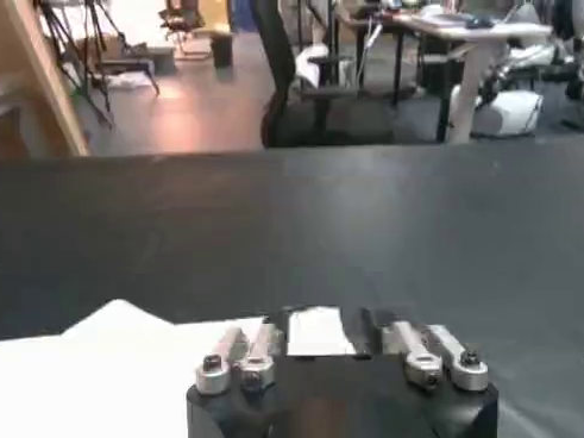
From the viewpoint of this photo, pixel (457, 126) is 5.3 ft away.
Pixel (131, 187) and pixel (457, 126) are 4.9 ft apart.
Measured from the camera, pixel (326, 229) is 1.2 ft away.
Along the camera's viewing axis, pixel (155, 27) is 17.7 ft out.
